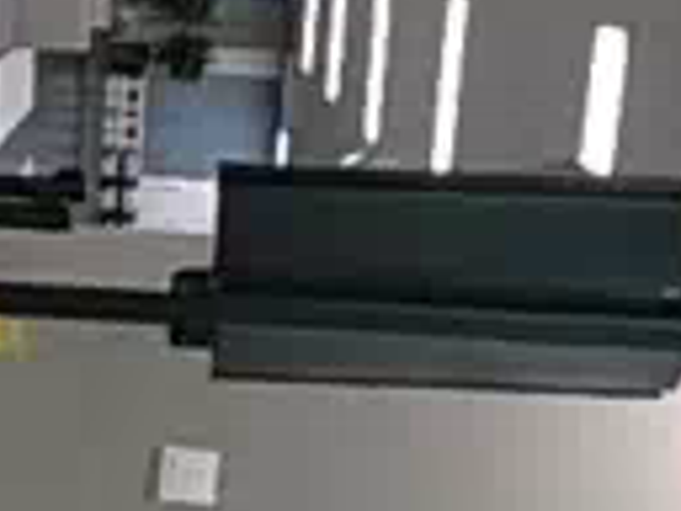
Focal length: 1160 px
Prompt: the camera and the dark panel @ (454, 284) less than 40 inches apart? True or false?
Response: False

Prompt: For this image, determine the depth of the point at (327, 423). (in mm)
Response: Close to 2437 millimetres.

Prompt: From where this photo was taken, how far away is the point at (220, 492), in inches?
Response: 96.3 inches.

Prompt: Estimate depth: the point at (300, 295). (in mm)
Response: The point at (300, 295) sits about 1668 millimetres away.

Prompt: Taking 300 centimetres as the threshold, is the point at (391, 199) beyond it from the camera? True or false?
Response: False

